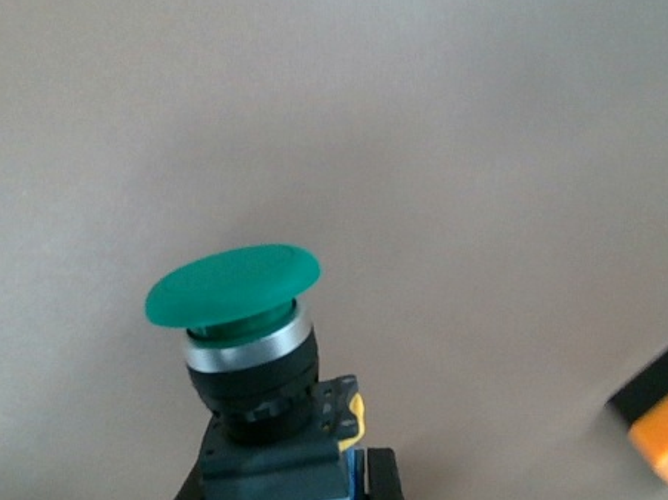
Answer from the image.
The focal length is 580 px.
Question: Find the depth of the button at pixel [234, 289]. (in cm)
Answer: The button at pixel [234, 289] sits about 12.8 cm away.

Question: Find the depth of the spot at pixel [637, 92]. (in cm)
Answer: The spot at pixel [637, 92] sits about 31.8 cm away.

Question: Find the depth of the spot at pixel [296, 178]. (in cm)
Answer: The spot at pixel [296, 178] sits about 33.0 cm away.

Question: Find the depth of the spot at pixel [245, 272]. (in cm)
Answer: The spot at pixel [245, 272] sits about 13.6 cm away.

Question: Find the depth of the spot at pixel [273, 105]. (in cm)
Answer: The spot at pixel [273, 105] sits about 31.6 cm away.

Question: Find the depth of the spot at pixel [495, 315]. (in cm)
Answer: The spot at pixel [495, 315] sits about 36.0 cm away.

